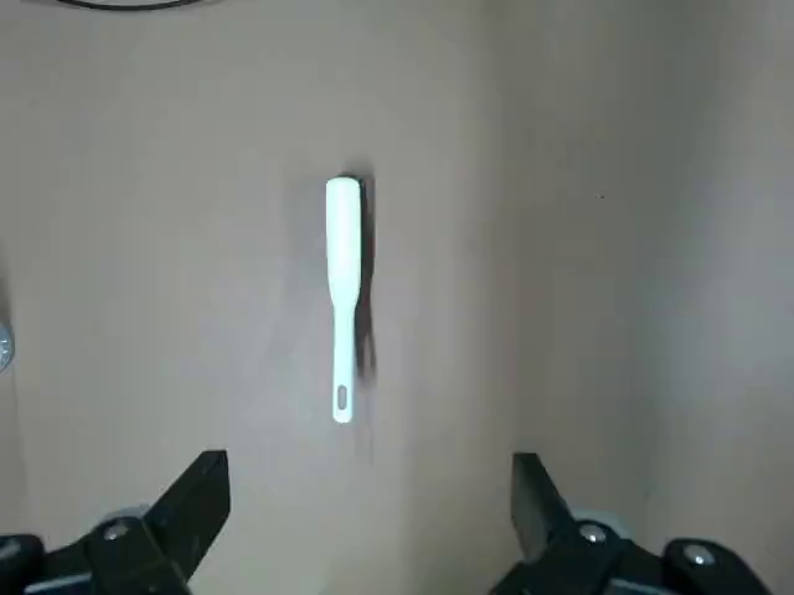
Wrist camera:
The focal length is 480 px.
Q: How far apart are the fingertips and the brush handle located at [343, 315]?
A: 409 millimeters
